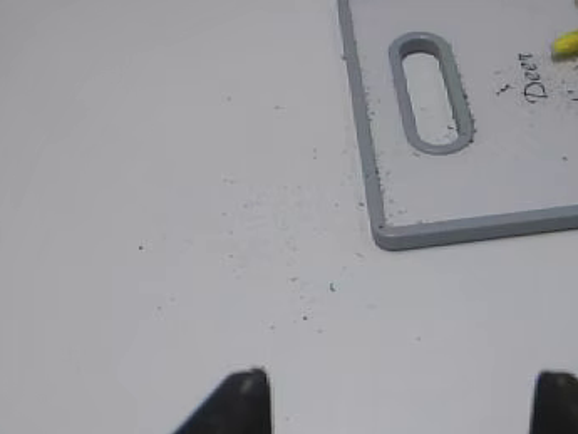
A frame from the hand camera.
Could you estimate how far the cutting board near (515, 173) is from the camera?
0.44 m
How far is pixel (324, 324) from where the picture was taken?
0.40 m
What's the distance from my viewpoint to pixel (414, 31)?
0.53 m
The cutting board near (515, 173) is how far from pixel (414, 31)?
0.14 m
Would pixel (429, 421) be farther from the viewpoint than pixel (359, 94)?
nope
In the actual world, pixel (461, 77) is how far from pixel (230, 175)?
0.15 m
